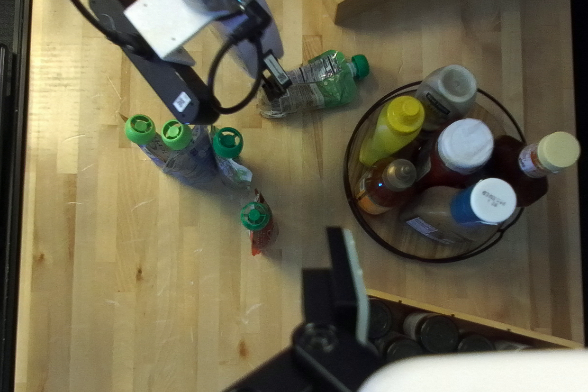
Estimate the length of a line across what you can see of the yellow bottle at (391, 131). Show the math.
Physical size ≈ 4.1 cm
Edge pixels: (377, 123), (408, 142)
Size in pixels = √((408 - 377)² + (142 - 123)²) = 36 px
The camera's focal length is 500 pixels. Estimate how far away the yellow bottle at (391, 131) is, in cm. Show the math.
Depth = focal length · physical size / size in pixels = 500 · 4.1 / 36 = 56.9 cm
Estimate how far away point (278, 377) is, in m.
0.111
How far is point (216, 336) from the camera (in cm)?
67.0
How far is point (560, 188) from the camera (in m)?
0.690
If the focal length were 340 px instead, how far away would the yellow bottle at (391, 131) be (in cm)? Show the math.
Depth = focal length · physical size / size in pixels = 340 · 4.1 / 36 = 38.7 cm
